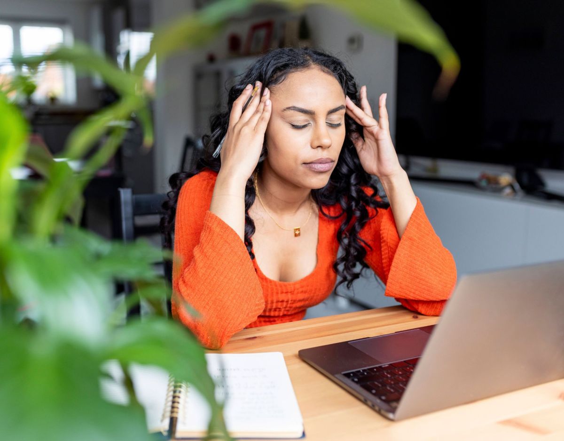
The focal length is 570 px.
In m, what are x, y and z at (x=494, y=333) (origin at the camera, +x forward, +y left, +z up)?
(0.67, -0.25, -0.13)

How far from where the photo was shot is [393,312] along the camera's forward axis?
1.17 metres

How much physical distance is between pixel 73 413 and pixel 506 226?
7.31ft

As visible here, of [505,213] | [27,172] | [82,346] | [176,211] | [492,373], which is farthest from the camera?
[27,172]

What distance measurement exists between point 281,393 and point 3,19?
30.9 ft

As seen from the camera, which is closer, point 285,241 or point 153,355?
point 153,355

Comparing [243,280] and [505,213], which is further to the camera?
[505,213]

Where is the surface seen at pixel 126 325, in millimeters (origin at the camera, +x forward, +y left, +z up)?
(276, 75, -51)

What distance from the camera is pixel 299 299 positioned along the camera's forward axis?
132cm

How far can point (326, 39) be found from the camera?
3.88 m

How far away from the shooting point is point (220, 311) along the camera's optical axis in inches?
39.3

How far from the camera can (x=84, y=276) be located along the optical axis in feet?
0.78

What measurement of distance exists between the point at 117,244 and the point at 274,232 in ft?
3.55

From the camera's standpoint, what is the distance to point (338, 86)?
128 cm

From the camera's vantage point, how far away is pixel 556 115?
87.3 inches

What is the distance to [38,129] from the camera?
18.5 ft

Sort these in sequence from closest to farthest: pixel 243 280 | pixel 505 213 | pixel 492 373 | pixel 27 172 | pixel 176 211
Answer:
pixel 492 373, pixel 243 280, pixel 176 211, pixel 505 213, pixel 27 172

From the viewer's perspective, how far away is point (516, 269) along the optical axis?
650 millimetres

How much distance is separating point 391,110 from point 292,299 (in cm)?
224

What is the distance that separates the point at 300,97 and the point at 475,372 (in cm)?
72

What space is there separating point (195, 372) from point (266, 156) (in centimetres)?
114

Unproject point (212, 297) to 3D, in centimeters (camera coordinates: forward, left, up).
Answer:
(103, 12, -14)

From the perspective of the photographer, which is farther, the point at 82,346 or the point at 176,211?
the point at 176,211
